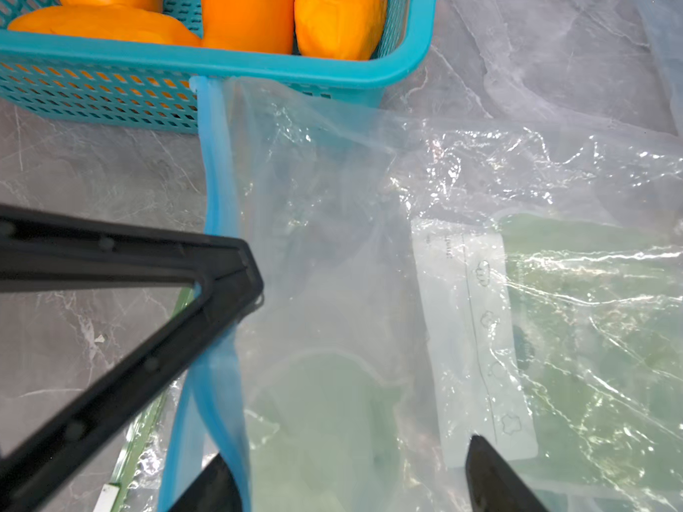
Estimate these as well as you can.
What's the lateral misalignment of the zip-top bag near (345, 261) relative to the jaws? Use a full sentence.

To be in line with the zip-top bag near (345, 261), the fingertips should slide 0.4 in left.

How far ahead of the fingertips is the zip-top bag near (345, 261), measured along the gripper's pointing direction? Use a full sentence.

The fingertips would come level with the zip-top bag near (345, 261) after a forward move of 6.1 in.

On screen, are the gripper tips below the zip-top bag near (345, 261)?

Yes.

